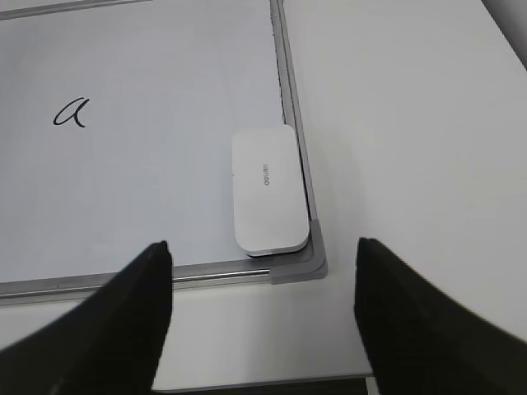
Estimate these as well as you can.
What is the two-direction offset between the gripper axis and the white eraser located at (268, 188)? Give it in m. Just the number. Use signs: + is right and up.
0.010, -0.078
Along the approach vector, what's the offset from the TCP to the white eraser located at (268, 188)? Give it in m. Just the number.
0.221
